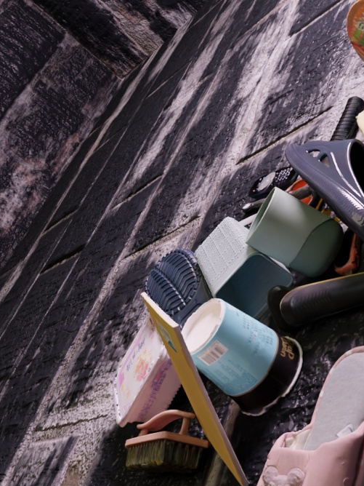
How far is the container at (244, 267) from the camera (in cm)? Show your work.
Opposite edges: (198, 246), (267, 310)
Real size ≈ 13.1 cm
Size in pixels = √((267 − 198)² + (310 − 246)²) = 94 px
Focal length ≈ 670 px
Depth = focal length × real size ÷ size in pixels = 670 × 13.1 ÷ 94 = 93.4 cm
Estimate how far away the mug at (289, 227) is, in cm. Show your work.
Opposite edges: (257, 212), (336, 257)
Real size ≈ 11.7 cm
Size in pixels = √((336 − 257)² + (257 − 212)²) = 91 px
Depth = focal length × real size ÷ size in pixels = 670 × 11.7 ÷ 91 = 86.1 cm
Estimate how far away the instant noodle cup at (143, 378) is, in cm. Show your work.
Opposite edges: (148, 315), (148, 420)
Real size ≈ 15.5 cm
Size in pixels = 420 − 315 = 105 px
Depth = focal length × real size ÷ size in pixels = 670 × 15.5 ÷ 105 = 98.9 cm
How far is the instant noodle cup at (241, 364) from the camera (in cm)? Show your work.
Opposite edges: (198, 308), (286, 395)
Real size ≈ 14.8 cm
Size in pixels = √((286 − 198)² + (395 − 308)²) = 124 px
Depth = focal length × real size ÷ size in pixels = 670 × 14.8 ÷ 124 = 80.0 cm
